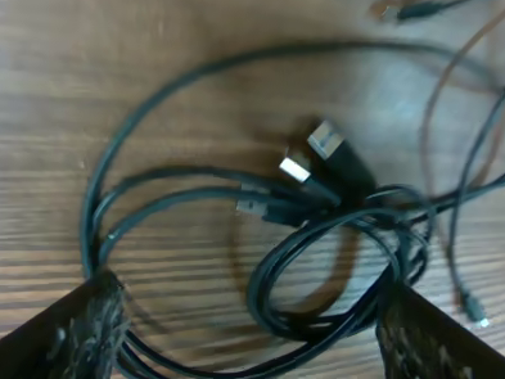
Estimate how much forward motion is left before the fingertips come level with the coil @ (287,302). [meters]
roughly 0.080 meters
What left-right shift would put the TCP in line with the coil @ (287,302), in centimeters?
1.6 centimeters to the right
